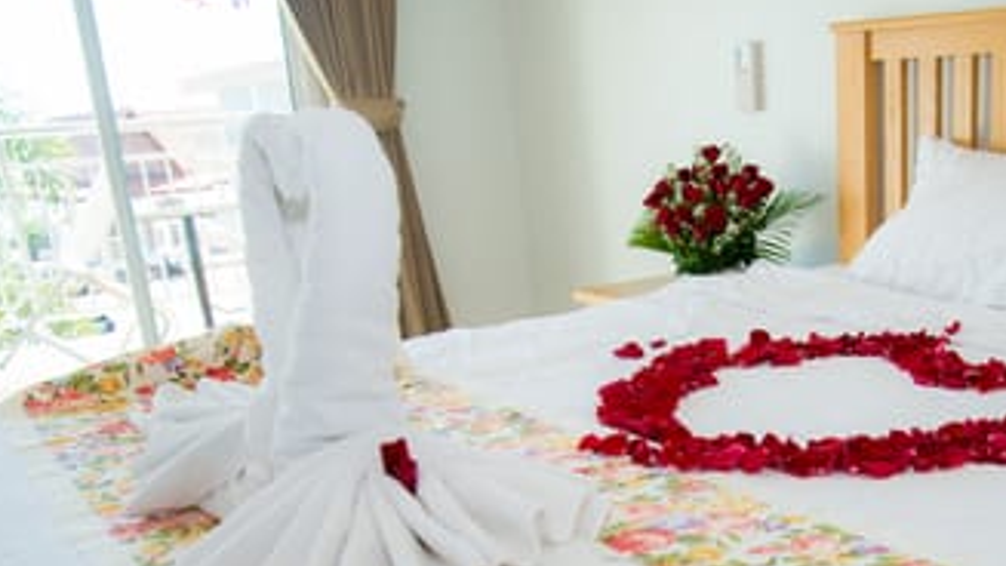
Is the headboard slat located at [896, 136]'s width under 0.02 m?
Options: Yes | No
No
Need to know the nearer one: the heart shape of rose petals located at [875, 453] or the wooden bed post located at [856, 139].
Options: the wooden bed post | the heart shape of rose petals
the heart shape of rose petals
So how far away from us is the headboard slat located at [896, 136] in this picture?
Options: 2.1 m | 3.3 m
3.3 m
